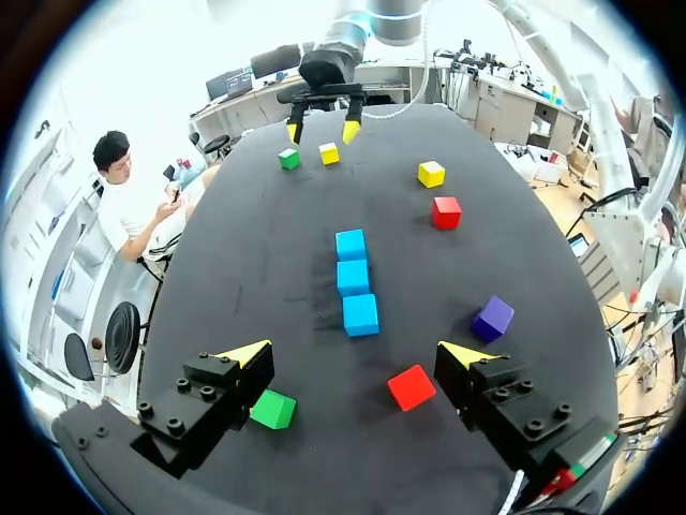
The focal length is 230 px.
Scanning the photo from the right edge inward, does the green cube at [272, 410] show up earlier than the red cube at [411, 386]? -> no
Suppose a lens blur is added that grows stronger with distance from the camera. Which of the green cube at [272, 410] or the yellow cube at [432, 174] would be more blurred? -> the yellow cube
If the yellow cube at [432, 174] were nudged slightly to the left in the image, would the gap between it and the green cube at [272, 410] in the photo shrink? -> yes
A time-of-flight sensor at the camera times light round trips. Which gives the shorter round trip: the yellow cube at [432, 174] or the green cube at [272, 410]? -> the green cube
